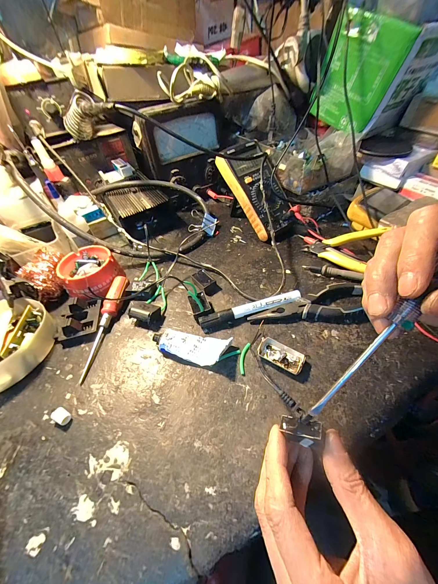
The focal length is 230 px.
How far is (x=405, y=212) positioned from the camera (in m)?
0.36

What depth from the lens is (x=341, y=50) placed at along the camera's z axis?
1.194 ft

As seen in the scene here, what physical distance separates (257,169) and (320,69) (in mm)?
202

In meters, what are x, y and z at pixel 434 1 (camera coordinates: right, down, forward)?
(0.271, -0.365, 0.293)

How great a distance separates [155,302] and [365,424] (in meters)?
0.28

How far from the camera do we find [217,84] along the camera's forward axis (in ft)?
1.31

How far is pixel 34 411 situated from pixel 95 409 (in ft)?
0.22

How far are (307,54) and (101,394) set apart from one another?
580 millimetres

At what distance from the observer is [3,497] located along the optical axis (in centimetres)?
20.0

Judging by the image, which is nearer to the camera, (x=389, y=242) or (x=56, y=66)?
(x=389, y=242)

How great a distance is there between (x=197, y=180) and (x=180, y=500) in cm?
52.3

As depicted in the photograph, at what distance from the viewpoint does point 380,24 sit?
1.051ft

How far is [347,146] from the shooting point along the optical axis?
0.39 m

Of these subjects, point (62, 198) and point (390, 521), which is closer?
point (390, 521)

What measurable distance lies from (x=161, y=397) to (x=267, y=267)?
9.48 inches

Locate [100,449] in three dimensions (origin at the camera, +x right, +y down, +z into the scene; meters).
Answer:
(-0.111, 0.147, 0.218)

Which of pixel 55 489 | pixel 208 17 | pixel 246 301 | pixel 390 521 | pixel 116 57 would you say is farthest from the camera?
pixel 208 17

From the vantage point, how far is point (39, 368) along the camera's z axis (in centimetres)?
28.5

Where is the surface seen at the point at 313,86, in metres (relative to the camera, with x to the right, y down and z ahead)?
(0.175, -0.380, 0.432)

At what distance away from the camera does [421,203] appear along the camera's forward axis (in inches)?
14.74

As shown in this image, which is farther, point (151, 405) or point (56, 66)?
point (56, 66)

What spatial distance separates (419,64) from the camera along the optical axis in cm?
33.4

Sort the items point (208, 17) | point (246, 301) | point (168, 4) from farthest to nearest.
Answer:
1. point (208, 17)
2. point (168, 4)
3. point (246, 301)
